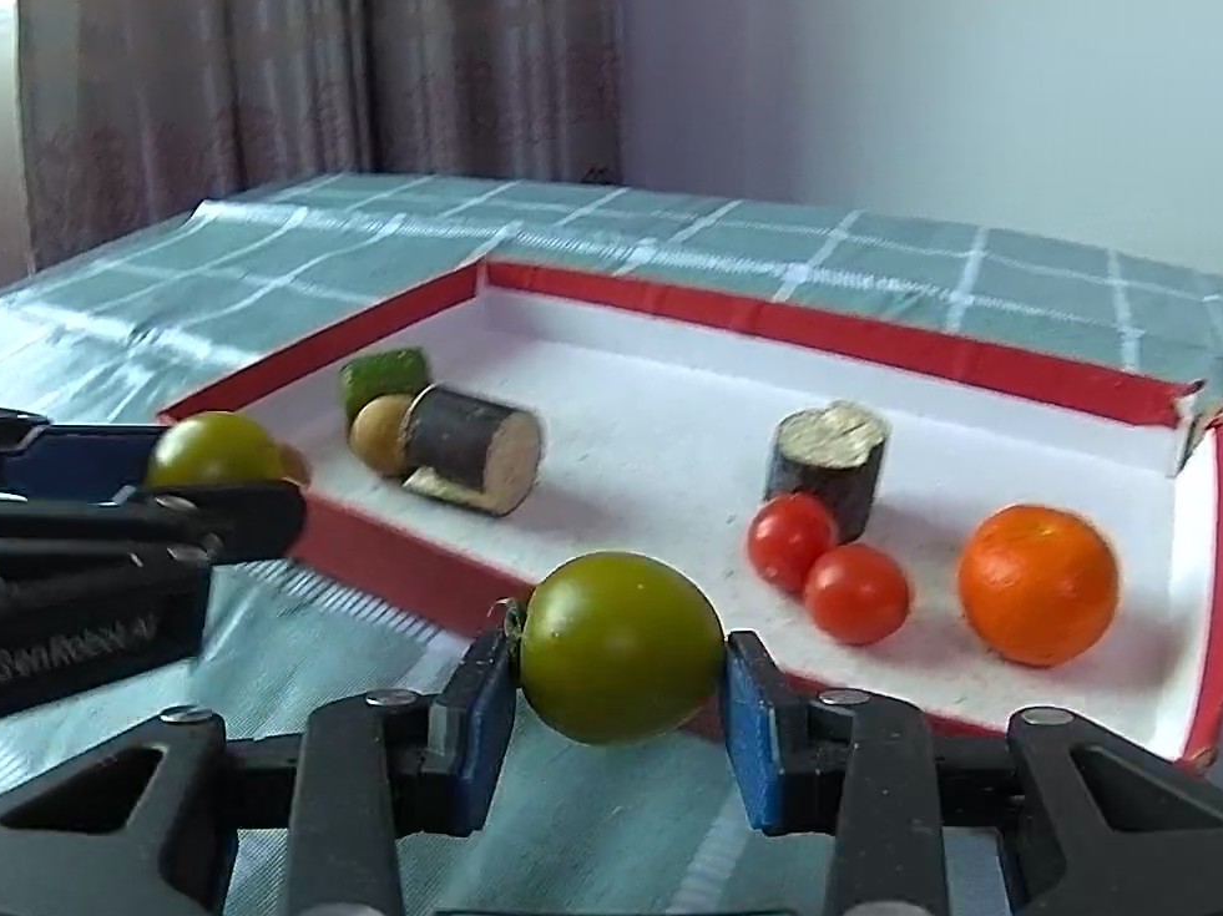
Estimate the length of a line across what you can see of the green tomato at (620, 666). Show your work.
True size ~ 2.8 cm
Edges: (620, 552), (620, 742)
Size in the image = 742 - 552 = 190 px
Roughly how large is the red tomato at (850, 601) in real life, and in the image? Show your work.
True size ~ 2.6 cm
Edges: (821, 630), (893, 559)
Size in the image = sqrt((893 - 821)**2 + (630 - 559)**2) = 101 px
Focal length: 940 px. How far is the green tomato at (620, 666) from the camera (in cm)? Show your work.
Distance from the camera = focal length * true size / size in the image = 940 * 2.8 / 190 = 13.9 cm
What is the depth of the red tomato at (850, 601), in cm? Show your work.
Distance from the camera = focal length * true size / size in the image = 940 * 2.6 / 101 = 24.2 cm
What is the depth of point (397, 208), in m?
0.673
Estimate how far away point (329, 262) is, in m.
0.540
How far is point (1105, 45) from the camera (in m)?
0.909
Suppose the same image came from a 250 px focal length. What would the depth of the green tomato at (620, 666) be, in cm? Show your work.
Distance from the camera = focal length * true size / size in the image = 250 * 2.8 / 190 = 3.7 cm
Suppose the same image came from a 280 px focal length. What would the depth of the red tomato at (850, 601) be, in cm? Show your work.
Distance from the camera = focal length * true size / size in the image = 280 * 2.6 / 101 = 7.2 cm
